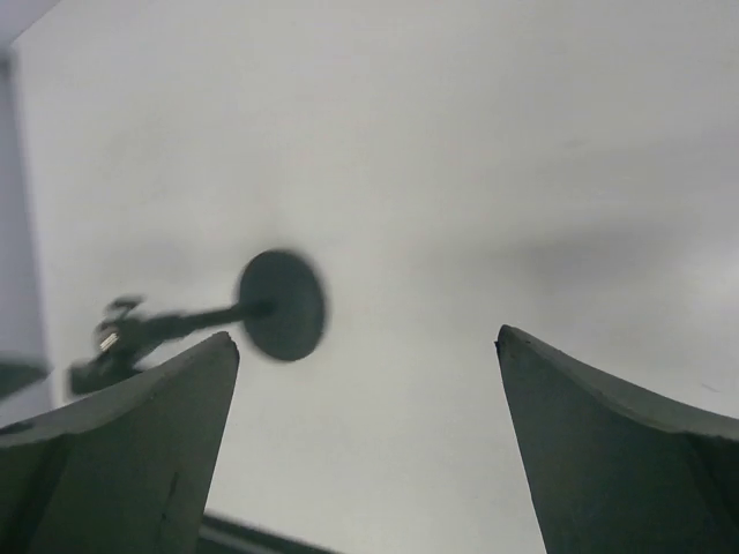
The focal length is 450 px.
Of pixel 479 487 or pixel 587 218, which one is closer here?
pixel 587 218

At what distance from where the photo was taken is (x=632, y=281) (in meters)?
0.287

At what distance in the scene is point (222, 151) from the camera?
48.0 cm

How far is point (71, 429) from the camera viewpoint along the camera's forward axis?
7.2 cm

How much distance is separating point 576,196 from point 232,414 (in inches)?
16.10

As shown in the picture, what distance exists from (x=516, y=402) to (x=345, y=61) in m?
0.350

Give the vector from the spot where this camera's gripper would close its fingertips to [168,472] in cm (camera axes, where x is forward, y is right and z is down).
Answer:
(-5.1, -4.3, 2.4)

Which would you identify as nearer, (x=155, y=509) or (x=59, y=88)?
(x=155, y=509)

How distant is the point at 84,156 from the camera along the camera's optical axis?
634 millimetres

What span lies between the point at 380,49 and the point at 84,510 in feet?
1.253

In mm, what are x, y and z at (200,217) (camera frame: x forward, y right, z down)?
(507, -192, -74)

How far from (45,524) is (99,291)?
66.6cm

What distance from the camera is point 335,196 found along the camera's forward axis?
405 millimetres

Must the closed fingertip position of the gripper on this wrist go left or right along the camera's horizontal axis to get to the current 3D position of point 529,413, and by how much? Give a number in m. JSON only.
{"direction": "right", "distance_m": 0.044}

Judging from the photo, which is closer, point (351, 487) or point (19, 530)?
point (19, 530)

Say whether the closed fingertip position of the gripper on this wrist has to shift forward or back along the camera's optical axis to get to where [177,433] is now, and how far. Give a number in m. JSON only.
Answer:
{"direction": "back", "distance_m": 0.046}

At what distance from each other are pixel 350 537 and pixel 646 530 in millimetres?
410

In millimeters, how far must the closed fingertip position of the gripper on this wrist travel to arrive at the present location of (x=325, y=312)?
273

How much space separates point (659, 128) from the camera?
0.274 metres

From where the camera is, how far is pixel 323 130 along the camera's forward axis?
40.7cm

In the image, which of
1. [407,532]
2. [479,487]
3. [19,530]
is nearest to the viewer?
[19,530]

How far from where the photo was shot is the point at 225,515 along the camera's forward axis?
0.520 meters

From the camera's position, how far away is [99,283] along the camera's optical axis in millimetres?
635

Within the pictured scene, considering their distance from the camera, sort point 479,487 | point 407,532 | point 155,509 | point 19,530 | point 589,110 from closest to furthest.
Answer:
point 19,530 → point 155,509 → point 589,110 → point 479,487 → point 407,532

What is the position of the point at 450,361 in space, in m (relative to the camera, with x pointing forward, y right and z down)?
(0.358, 0.064, 0.062)

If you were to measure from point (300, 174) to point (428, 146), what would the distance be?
0.132 metres

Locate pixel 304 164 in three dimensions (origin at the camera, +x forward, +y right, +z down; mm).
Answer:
(421, -62, -111)
